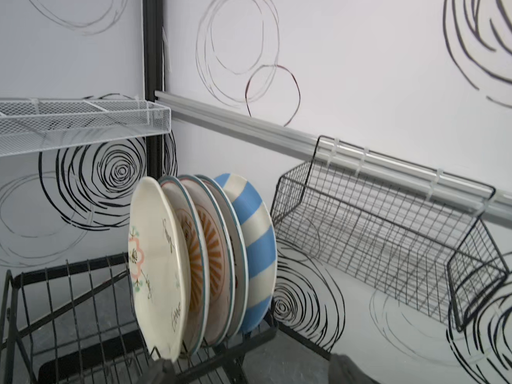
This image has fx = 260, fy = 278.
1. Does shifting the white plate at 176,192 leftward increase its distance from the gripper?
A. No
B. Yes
B. Yes
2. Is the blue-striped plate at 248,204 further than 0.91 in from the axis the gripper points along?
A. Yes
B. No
A. Yes
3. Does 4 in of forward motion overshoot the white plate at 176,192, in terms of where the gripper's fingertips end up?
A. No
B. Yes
A. No
